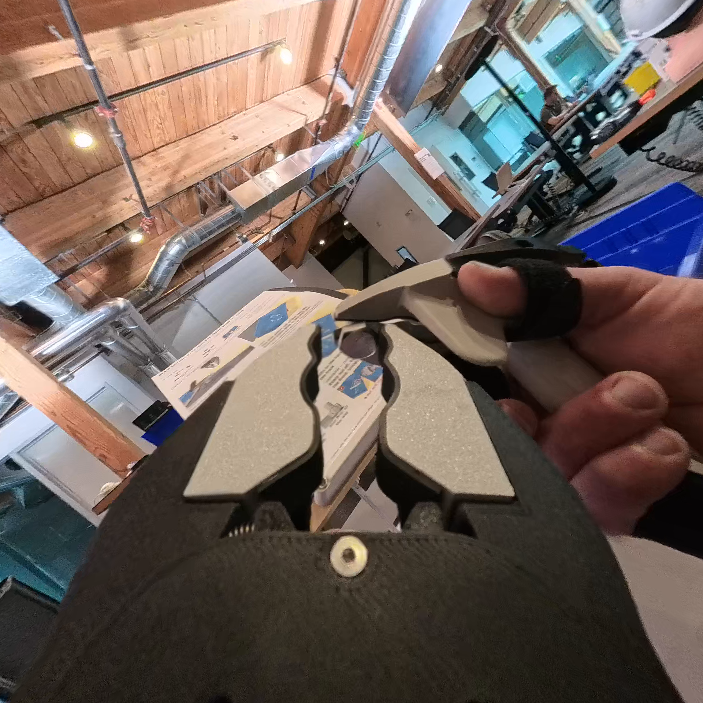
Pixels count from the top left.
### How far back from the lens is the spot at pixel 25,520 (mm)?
3634 millimeters

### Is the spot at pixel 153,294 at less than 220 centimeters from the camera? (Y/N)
N

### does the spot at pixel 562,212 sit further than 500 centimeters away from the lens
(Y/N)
N

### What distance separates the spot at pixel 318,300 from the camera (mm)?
497 millimeters

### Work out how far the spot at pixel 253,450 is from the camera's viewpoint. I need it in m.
0.071 meters

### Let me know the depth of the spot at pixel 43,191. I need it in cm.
238.6 centimeters

